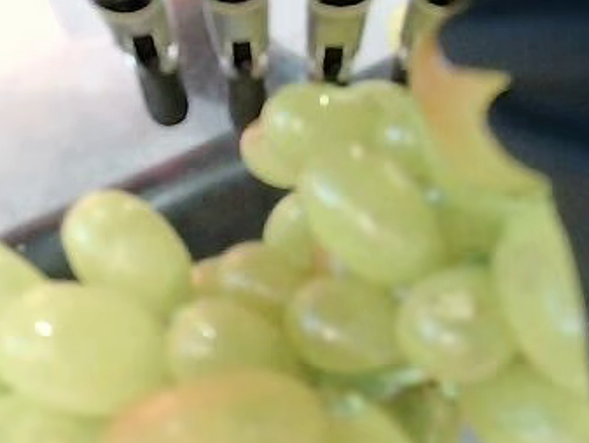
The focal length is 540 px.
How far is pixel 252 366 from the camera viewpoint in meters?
0.09

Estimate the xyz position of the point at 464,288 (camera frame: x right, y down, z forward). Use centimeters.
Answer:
(2.7, 1.1, 8.8)

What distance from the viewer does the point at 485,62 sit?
5.8cm

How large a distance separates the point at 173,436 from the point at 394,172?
58 mm

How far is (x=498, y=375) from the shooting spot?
9.0 cm

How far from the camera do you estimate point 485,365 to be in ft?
0.28

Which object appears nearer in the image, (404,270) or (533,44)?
(533,44)

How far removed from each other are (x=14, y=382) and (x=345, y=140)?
0.233ft

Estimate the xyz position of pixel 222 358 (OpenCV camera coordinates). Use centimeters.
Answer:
(-1.2, 2.2, 8.8)

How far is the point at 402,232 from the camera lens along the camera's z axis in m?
0.09

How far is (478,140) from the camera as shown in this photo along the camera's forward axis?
0.261 feet

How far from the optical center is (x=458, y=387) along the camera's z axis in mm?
96

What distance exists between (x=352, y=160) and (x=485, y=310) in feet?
0.12

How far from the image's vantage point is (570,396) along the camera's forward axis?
8.3 centimetres

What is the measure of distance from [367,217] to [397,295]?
0.048 ft

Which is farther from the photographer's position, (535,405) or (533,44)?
(535,405)

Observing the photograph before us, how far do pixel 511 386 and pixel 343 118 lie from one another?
5.8 centimetres

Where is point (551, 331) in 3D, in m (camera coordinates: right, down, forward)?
(0.036, 0.016, 0.077)

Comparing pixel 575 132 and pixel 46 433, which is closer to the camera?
pixel 575 132

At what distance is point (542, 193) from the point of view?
0.09m
